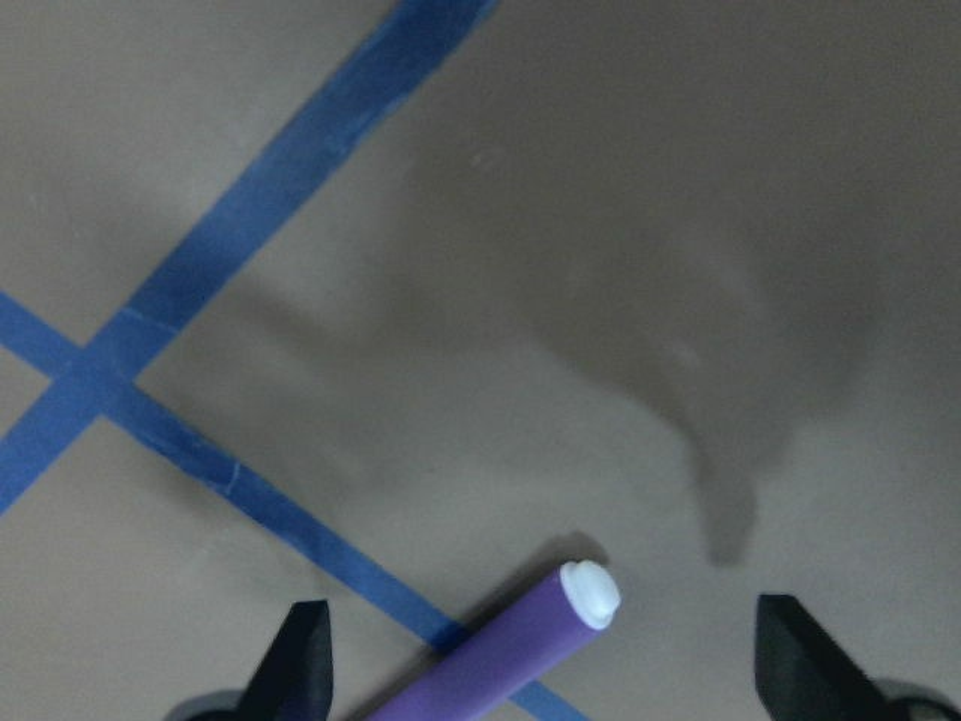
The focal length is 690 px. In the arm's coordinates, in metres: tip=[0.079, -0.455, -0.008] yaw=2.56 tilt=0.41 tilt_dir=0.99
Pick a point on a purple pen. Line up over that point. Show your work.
Purple pen: pixel (503, 649)
Spot straight below the gripper: (538, 612)
Error right in the picture ≈ -0.008 m
Error up in the picture ≈ -0.002 m
Picture right, in the arm's axes = (cos(yaw), sin(yaw)) = (cos(2.56), sin(2.56)) = (-0.836, 0.549)
Picture up, in the arm's axes = (-sin(yaw), cos(yaw)) = (-0.549, -0.836)
Move = error right · picture right + error up · picture up = -0.008 · (-0.836, 0.549) + (-0.002) · (-0.549, -0.836) = (0.008, -0.003) m
New position = tip + move = (0.079, -0.455) + (0.008, -0.003) = (0.087, -0.458) m
Length of the move = √(0.008² + (-0.003)²) = 0.009 m
Already lined up (within 0.02 m)? 0.009 < 0.02, so yes
